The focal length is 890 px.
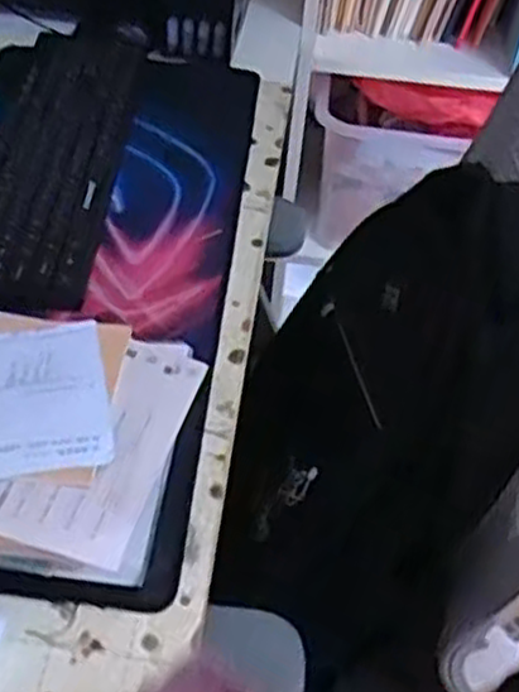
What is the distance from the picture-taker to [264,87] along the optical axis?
3.253 feet

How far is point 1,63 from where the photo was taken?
98.6 centimetres

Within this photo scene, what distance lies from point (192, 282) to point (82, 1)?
446mm

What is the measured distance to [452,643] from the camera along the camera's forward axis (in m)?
0.69

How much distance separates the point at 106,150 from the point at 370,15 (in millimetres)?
489

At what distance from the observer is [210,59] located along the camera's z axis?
1.02m

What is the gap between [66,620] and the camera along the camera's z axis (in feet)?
1.77

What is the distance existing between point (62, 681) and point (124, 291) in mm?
345

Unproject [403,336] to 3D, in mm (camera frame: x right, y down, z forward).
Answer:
(118, -7, 736)

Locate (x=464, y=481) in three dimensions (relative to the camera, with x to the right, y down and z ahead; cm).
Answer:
(15.6, 10.4, 67.9)

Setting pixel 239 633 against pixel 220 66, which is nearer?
pixel 239 633

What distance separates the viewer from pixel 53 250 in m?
0.75

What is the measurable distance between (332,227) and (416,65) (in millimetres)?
260

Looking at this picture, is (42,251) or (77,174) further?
(77,174)

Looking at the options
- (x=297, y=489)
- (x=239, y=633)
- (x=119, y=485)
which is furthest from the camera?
(x=297, y=489)

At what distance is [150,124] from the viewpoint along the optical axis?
0.91 metres

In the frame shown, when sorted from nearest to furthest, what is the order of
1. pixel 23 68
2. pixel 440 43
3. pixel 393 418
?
pixel 393 418 → pixel 23 68 → pixel 440 43

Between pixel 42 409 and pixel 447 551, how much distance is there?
0.34 m

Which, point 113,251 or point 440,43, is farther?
point 440,43

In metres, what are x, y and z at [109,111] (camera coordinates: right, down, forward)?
(-0.153, -0.237, 0.907)

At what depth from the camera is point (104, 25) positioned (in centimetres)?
102.4

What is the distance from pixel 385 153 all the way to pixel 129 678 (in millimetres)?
889

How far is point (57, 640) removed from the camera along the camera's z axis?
532mm
